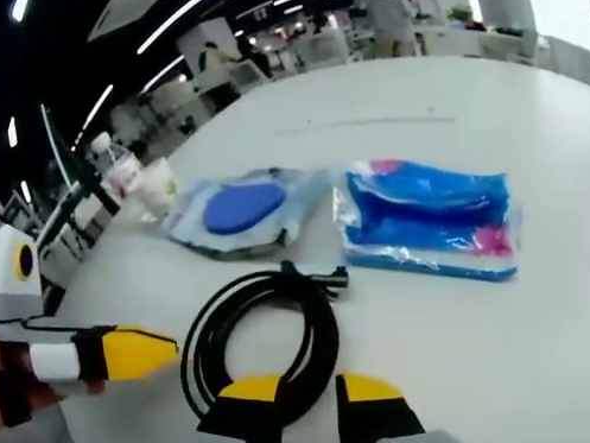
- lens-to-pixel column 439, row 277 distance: 5.6 inches.
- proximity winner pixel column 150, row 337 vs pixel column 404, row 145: Pixel column 150, row 337.
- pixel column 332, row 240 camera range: 7.9 inches.
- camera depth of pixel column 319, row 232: 8.3 inches.
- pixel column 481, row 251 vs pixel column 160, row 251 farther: Pixel column 160, row 251.
